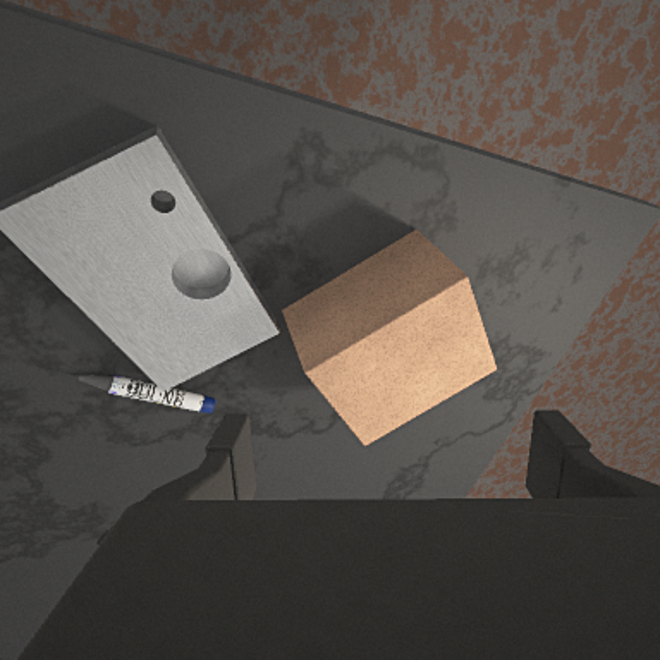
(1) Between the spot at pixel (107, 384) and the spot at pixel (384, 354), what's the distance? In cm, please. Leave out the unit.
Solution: 25.3
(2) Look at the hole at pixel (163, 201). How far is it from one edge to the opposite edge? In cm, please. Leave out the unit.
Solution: 1.6
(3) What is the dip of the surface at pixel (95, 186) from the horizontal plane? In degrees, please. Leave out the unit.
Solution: 0
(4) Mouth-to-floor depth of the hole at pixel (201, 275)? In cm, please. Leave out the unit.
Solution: 1.8
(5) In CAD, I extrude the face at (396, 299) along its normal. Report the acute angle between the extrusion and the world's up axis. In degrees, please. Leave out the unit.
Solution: 90
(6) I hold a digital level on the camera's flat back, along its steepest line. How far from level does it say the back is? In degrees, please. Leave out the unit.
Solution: 40
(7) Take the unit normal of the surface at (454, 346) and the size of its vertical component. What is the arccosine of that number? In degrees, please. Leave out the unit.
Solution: 0
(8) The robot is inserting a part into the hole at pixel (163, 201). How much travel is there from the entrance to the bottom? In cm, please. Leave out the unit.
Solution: 2.2
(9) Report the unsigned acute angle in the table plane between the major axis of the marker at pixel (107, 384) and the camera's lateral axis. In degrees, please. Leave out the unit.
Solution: 33
